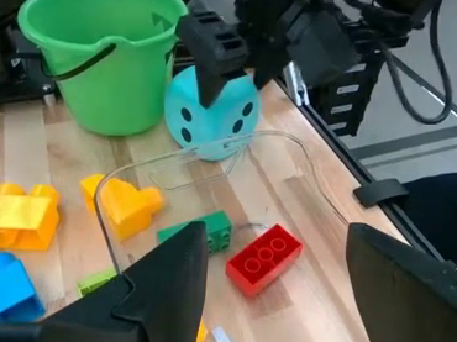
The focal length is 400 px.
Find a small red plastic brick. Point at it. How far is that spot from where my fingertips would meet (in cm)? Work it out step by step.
Where the fingertips would meet: at (282, 242), depth ≈ 11.0 cm
Small red plastic brick: at (261, 262), depth ≈ 33.8 cm
Ahead = object depth - fingertip depth = 33.8 - 11.0 = 22.8 cm
Right of the fingertips ≈ 0.3 cm
Down from the fingertips ≈ 5.6 cm
Total distance = √(ahead² + right² + down²) = √(22.8² + 0.3² + 5.6²) = 23.5 cm
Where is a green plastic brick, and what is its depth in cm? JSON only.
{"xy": [216, 220], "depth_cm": 35.4}
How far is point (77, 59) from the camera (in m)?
0.370
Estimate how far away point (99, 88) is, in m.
0.404
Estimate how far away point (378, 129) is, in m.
1.961
